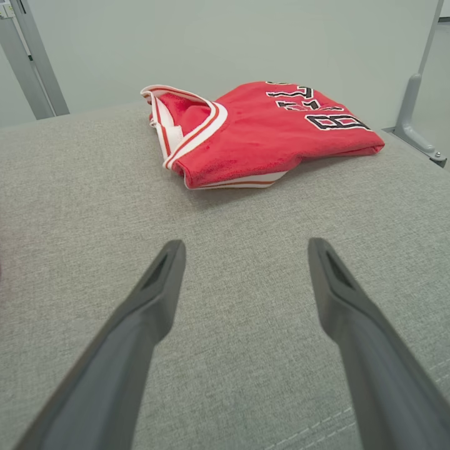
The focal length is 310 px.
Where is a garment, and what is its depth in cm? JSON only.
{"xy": [236, 139], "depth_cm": 26.2}
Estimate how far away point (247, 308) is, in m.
0.193
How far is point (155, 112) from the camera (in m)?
0.326
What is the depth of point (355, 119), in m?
0.323
